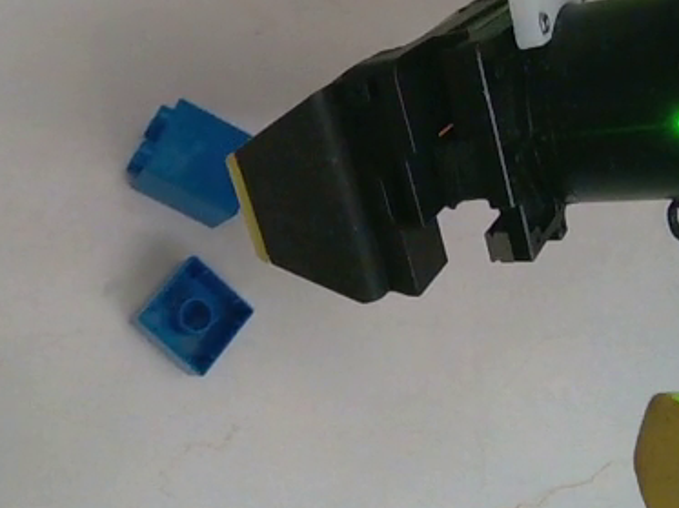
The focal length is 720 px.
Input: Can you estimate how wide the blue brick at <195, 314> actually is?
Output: 3.2 centimeters.
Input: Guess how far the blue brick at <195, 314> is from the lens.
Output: 26.4 centimeters.
